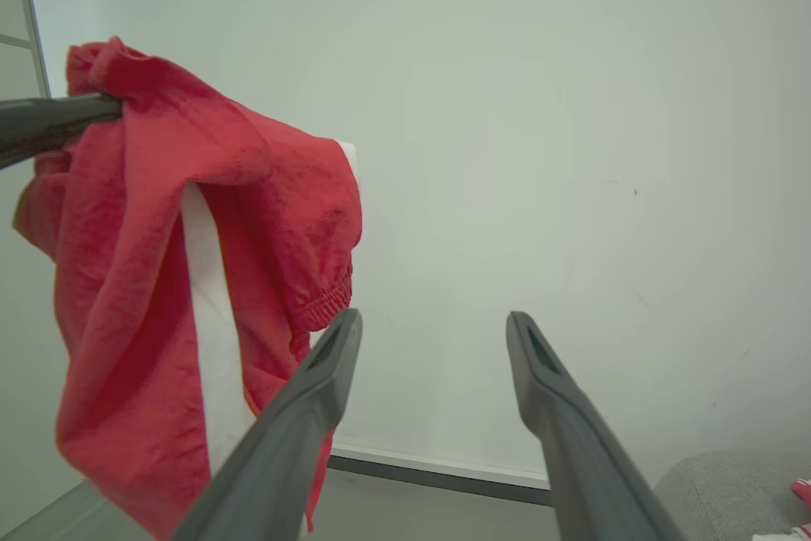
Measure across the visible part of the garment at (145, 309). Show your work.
True size ≈ 15.4 cm
Endpoints: (72, 464), (243, 106)
Size in the image = √((243 − 72)² + (464 − 106)²) = 397 px
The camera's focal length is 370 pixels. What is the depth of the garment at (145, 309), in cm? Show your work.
Depth = focal length × true size ÷ size in the image = 370 × 15.4 ÷ 397 = 14.4 cm
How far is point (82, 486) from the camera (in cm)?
69.6
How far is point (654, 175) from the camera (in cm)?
51.5
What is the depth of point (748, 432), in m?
0.581
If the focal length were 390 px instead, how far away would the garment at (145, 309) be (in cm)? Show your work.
Depth = focal length × true size ÷ size in the image = 390 × 15.4 ÷ 397 = 15.1 cm
